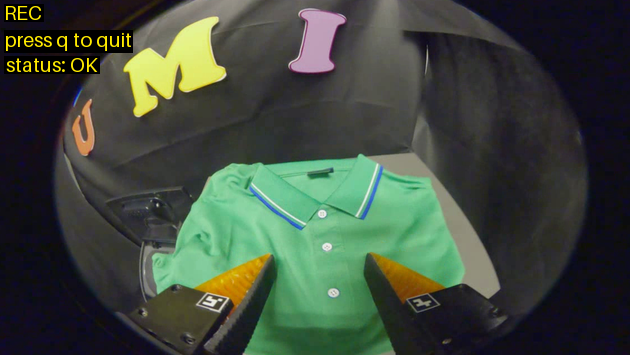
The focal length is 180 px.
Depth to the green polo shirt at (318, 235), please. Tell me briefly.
About 15.6 centimetres.
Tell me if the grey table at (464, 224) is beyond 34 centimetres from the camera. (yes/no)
no
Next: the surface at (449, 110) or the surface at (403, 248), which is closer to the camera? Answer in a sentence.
The surface at (403, 248) is closer.
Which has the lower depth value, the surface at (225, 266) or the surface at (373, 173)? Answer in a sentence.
The surface at (225, 266) is the nearer one.
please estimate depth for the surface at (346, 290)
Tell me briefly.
Around 11.2 centimetres.
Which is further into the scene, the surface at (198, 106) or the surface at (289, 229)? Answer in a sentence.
I think the surface at (198, 106).
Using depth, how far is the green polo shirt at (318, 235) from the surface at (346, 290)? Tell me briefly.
Looks like 6.3 centimetres.
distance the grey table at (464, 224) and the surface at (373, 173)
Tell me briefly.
Somewhere around 15.0 centimetres.
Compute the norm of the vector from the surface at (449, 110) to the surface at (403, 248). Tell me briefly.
Looks like 52.4 centimetres.
